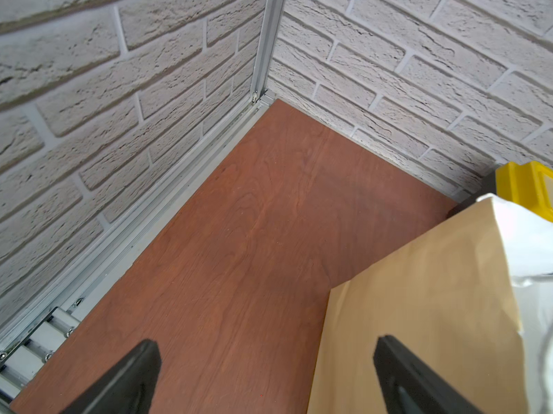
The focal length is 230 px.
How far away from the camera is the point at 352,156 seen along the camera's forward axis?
598mm

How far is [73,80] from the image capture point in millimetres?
217

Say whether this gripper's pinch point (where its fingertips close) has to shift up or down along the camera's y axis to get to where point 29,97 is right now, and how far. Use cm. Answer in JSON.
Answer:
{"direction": "up", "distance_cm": 13.9}

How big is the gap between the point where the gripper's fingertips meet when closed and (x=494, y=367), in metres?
0.132

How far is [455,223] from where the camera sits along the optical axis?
0.663 ft

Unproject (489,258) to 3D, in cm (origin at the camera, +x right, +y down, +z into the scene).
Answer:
(14.4, 3.3, 16.0)

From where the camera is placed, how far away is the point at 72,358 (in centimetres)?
26.8

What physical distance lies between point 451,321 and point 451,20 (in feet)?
1.760

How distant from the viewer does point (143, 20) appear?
25.7cm

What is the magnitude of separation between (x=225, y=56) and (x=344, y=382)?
52.4cm

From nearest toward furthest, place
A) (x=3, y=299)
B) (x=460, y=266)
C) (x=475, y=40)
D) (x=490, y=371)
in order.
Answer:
(x=490, y=371)
(x=460, y=266)
(x=3, y=299)
(x=475, y=40)

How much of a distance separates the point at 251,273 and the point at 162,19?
1.120ft

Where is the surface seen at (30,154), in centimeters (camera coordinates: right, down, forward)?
(-23.1, -4.7, 21.3)

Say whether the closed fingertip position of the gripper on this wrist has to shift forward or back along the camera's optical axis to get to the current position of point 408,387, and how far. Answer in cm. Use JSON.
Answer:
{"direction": "back", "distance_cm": 2.3}

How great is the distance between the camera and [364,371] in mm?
228

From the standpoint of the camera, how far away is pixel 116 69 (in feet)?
0.827

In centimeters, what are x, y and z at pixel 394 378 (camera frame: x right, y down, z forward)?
(4.0, 5.4, 7.8)

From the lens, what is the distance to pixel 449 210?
0.594 meters

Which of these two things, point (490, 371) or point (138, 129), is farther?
point (138, 129)

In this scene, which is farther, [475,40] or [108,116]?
[475,40]

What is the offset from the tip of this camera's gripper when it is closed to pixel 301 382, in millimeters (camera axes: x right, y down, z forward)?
(36, 177, 226)

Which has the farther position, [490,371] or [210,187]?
[210,187]

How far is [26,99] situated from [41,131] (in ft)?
0.102

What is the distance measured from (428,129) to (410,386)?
649 millimetres

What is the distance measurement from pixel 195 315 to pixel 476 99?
2.200 feet

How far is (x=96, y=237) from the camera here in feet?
1.155

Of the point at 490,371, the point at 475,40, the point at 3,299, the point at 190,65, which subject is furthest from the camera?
the point at 475,40
